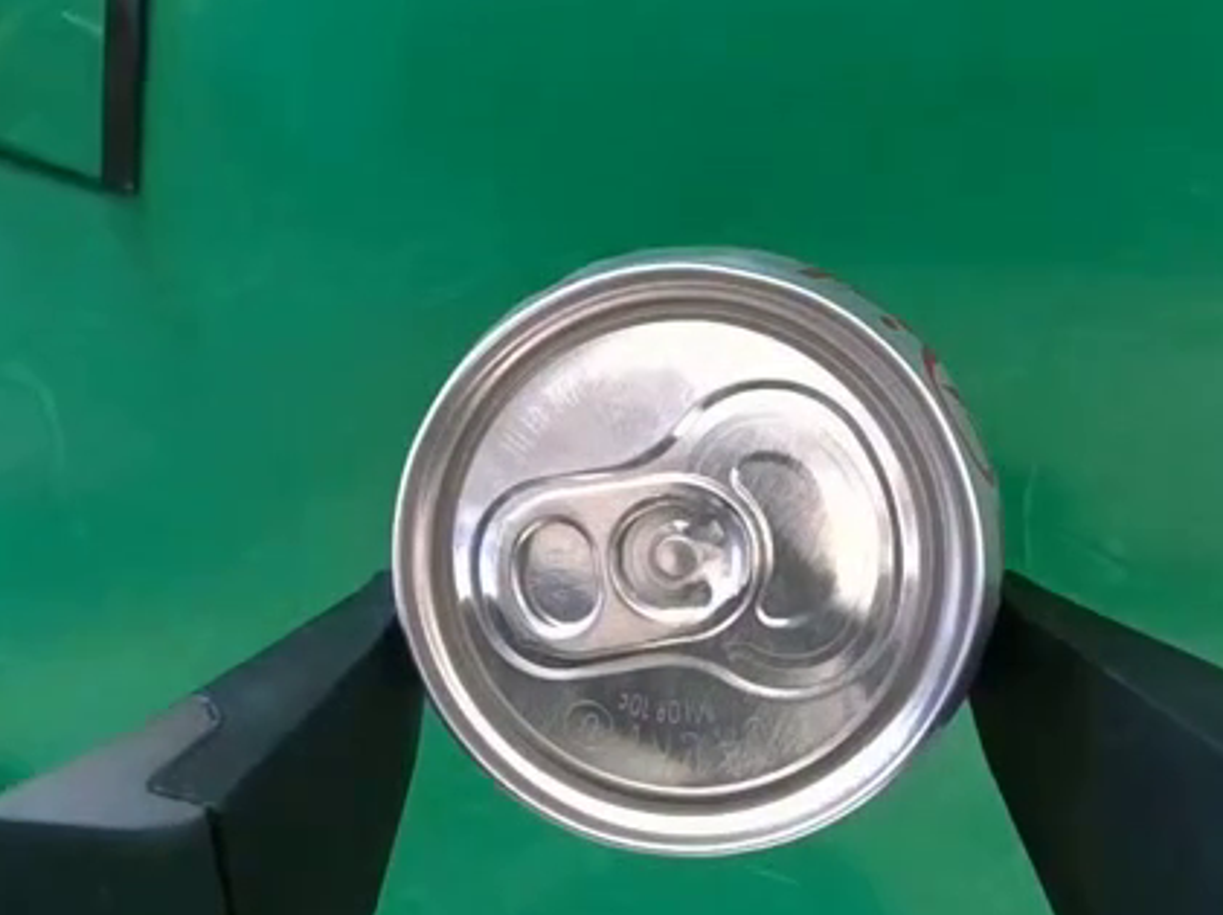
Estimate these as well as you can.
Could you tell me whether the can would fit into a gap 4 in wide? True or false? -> True.
